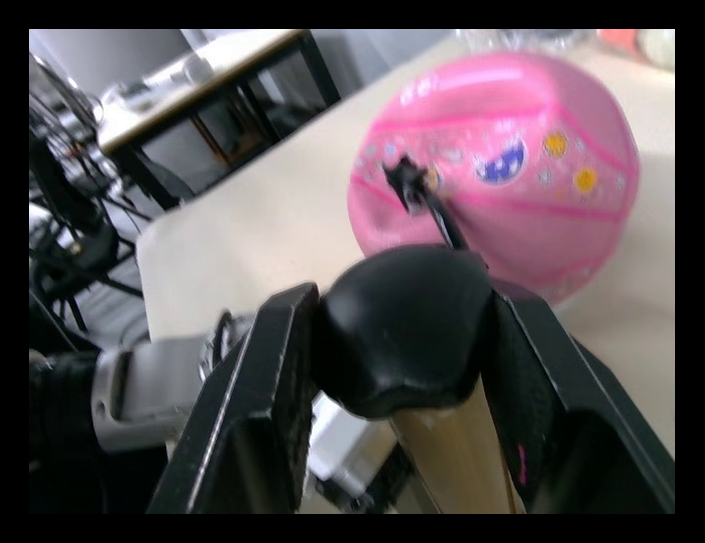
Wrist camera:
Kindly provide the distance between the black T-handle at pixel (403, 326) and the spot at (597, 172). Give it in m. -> 0.156 m
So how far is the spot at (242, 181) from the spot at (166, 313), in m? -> 0.290 m
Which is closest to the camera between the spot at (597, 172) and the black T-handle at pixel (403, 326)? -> The black T-handle at pixel (403, 326)
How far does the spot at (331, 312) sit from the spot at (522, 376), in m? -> 0.038 m
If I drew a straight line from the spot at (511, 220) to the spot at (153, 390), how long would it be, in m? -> 0.210 m
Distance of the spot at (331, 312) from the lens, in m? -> 0.082 m
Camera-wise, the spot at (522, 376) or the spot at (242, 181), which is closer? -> The spot at (522, 376)
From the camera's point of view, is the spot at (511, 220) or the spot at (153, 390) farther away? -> The spot at (153, 390)
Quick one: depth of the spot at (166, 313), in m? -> 0.458 m
